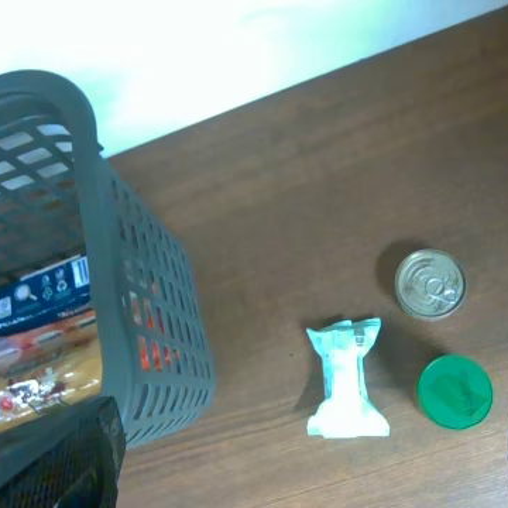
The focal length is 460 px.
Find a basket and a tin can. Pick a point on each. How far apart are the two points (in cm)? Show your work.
Basket: pixel (2, 196), depth ≈ 43.1 cm
Tin can: pixel (431, 284), depth ≈ 49.2 cm
Offset in the image plane ≈ 43.0 cm
Depth offset = 49.2 - 43.1 = 6.1 cm
Straight-line distance = √(offset in the image plane² + depth offset²) = √(43.0² + 6.1²) = 43.4 cm
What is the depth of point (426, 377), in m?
0.415
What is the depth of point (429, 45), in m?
0.622
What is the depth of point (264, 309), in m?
0.544
